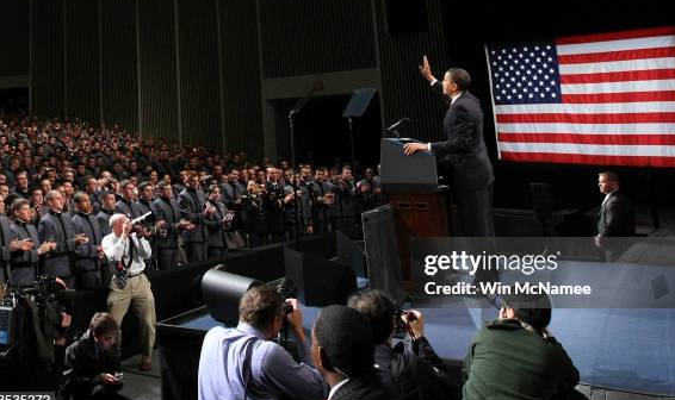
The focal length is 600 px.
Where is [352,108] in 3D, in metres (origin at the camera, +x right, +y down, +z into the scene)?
(0.12, -0.75, 4.94)

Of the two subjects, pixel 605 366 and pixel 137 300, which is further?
pixel 137 300

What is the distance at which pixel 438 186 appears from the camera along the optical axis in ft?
10.8

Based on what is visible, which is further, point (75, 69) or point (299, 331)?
point (75, 69)

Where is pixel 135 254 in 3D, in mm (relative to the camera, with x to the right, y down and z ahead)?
(-1684, 452, 5028)

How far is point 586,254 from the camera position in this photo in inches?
181

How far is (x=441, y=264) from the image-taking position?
11.4ft

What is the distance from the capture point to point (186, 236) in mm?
7668

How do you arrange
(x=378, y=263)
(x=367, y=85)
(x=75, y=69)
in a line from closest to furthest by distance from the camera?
(x=378, y=263), (x=367, y=85), (x=75, y=69)

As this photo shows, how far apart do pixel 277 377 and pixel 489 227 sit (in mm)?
1773

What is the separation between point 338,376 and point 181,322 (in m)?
2.47

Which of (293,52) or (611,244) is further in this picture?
(293,52)

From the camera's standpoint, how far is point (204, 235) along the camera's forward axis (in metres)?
7.75

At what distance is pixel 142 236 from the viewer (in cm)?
552

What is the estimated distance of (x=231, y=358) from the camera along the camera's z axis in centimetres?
211

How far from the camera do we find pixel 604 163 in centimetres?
832

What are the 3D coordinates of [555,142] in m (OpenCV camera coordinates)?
(3.19, -0.85, 8.78)

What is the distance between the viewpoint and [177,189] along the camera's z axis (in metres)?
9.09

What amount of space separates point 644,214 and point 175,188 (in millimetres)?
6497

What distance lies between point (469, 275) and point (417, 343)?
56.0 inches

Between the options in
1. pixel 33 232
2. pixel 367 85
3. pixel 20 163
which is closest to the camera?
pixel 33 232

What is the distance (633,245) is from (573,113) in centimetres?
444

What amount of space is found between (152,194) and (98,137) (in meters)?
8.90
